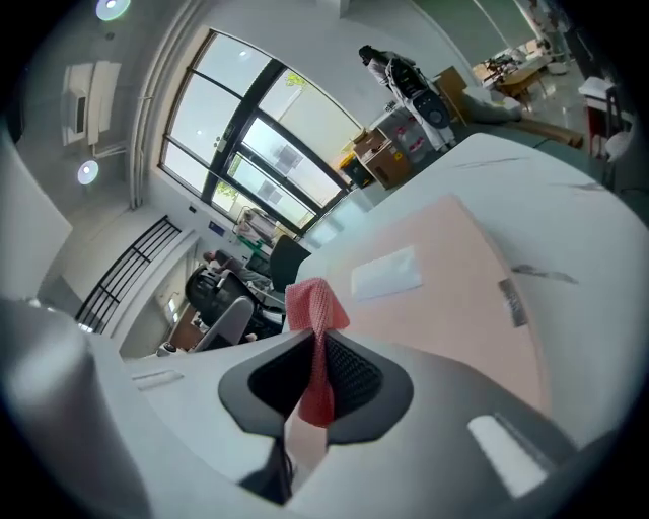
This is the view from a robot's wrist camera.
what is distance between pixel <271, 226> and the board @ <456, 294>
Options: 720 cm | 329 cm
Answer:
329 cm
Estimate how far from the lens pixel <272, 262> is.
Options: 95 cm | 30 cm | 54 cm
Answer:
95 cm
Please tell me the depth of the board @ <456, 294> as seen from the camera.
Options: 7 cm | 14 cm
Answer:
14 cm
